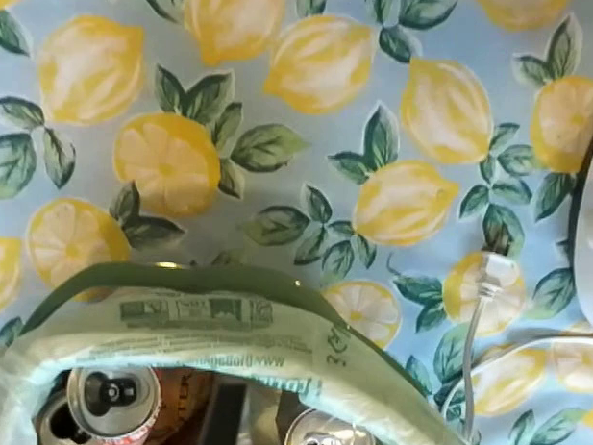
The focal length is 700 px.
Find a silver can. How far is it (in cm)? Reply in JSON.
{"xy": [114, 395], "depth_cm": 40.7}
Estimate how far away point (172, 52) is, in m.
0.50
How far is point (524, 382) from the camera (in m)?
0.64
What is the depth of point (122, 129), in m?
0.52
